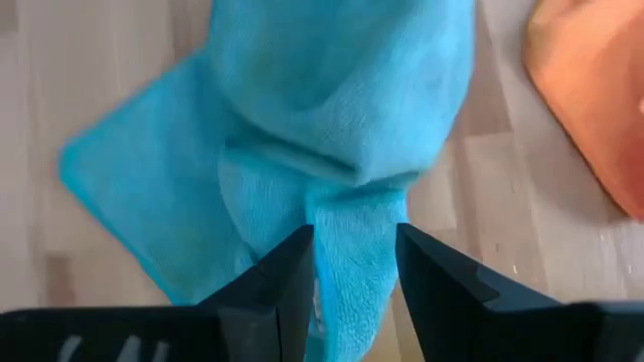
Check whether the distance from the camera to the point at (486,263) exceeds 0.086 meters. yep
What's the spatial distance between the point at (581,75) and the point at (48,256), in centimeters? roughly 30.9 centimeters
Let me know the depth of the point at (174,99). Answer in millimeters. roughly 177 millimeters
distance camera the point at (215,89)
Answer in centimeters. roughly 17.4 centimeters
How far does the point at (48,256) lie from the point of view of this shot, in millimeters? roughly 166 millimeters
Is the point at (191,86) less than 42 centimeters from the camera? yep
